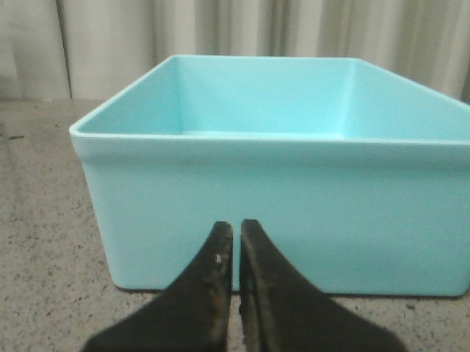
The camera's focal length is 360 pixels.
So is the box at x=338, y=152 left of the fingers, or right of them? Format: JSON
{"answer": "right"}
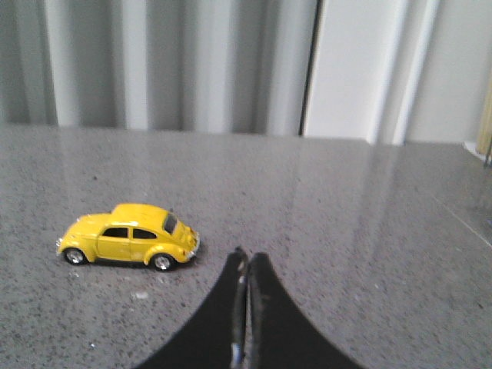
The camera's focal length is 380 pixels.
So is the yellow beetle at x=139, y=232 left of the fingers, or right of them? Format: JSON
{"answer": "left"}
